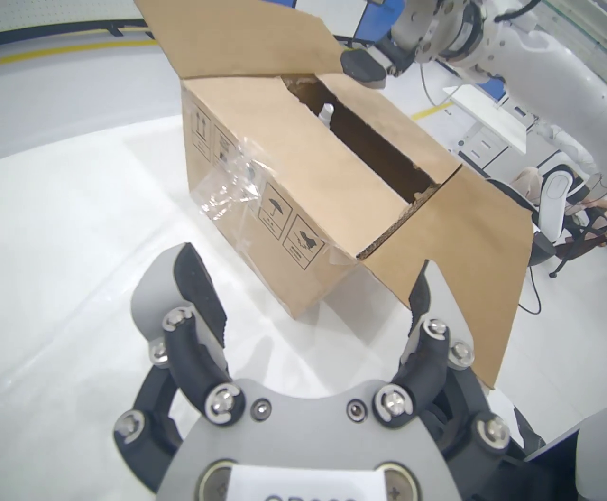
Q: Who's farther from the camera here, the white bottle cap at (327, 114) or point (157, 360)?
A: Looks like the white bottle cap at (327, 114).
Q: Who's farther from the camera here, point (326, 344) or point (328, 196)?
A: Looks like point (326, 344).
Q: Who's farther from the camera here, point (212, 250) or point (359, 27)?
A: Looks like point (359, 27).
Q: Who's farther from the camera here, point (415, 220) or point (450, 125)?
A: Looks like point (450, 125).
